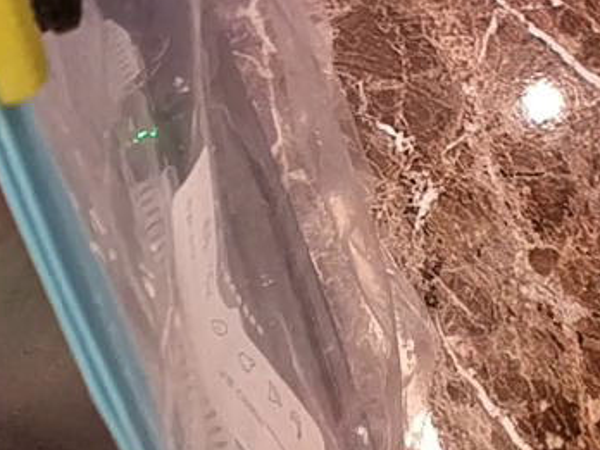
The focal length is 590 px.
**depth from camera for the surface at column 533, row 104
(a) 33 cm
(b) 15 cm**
(a) 33 cm

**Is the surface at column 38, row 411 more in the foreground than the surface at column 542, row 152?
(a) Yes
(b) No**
(b) No

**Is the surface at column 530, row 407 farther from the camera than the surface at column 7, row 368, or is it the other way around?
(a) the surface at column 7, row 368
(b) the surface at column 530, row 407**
(a) the surface at column 7, row 368

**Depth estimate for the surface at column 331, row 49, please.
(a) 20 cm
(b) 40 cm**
(b) 40 cm

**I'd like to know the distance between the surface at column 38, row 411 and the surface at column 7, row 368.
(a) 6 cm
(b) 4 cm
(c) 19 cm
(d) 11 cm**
(a) 6 cm

